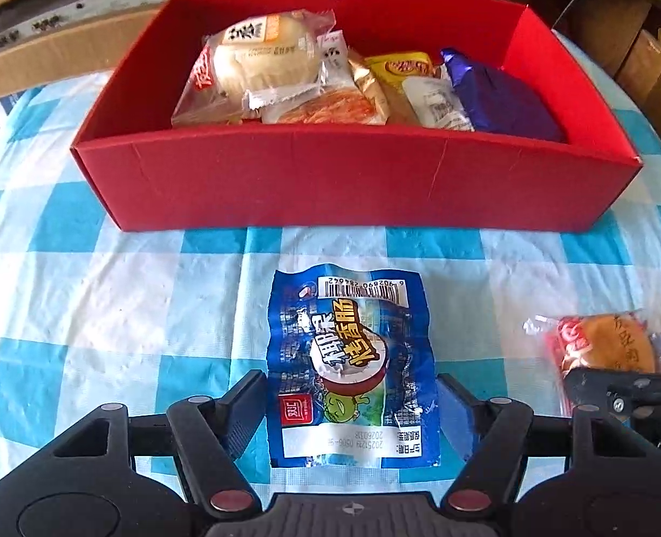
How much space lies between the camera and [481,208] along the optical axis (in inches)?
7.86

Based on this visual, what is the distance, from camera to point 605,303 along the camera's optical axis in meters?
0.197

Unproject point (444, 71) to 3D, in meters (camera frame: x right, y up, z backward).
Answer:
(0.080, 0.144, -0.259)

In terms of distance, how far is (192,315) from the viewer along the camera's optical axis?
0.189m

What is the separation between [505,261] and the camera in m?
0.209

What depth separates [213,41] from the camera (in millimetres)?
187

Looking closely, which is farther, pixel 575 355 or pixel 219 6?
pixel 219 6

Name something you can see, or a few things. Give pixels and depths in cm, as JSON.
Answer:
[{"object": "purple pack", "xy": [503, 95], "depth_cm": 22.0}, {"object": "blue-and-white checked cloth", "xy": [84, 313], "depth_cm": 18.6}, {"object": "red box", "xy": [354, 184], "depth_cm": 18.4}, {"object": "bun", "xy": [260, 57], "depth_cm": 17.6}, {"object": "blue sausage packet", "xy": [352, 373], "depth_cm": 14.5}]

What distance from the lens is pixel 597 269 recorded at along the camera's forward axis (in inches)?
8.20

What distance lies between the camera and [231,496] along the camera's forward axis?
0.197 feet

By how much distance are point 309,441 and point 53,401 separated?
0.137 meters

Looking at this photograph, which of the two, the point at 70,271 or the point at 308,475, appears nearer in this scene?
the point at 308,475

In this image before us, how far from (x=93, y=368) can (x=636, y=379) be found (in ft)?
0.790

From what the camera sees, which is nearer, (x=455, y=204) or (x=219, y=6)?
(x=455, y=204)

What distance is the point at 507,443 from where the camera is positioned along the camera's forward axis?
0.245ft

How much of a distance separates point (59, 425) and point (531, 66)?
387mm

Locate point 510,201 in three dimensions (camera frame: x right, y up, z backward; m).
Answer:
(0.093, 0.036, -0.194)

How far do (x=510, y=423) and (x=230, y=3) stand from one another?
0.319 meters
